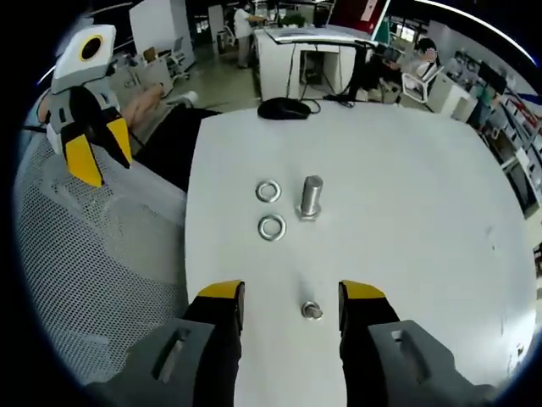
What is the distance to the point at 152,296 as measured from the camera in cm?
17.1

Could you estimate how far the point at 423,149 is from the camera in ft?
1.052

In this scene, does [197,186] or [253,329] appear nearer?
[253,329]

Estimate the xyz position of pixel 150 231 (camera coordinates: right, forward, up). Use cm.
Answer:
(-18.9, 20.0, -3.9)

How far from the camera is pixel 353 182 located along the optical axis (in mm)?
264

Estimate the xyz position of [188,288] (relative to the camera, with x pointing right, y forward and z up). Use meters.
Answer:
(-0.120, 0.184, -0.105)

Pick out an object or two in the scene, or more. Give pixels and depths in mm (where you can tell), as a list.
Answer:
- mesh chair (93,271)
- white table (406,212): 237 mm
- black mouse (285,108): 328 mm
- steel threaded stud (311,197): 190 mm
- small bolt (312,310): 170 mm

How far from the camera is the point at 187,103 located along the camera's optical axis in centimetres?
71.9

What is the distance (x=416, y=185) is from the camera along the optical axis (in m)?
0.264

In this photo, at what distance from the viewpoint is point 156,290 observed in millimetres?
179

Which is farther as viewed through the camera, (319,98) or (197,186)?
(319,98)

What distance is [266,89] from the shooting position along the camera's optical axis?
1717 millimetres

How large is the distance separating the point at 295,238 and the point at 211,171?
0.580 ft

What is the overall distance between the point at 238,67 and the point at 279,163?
3716 millimetres

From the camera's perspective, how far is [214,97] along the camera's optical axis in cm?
201.7

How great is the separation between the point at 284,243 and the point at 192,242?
4.87 inches

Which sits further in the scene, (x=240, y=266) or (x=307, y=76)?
(x=307, y=76)

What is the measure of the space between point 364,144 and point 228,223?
0.930 ft
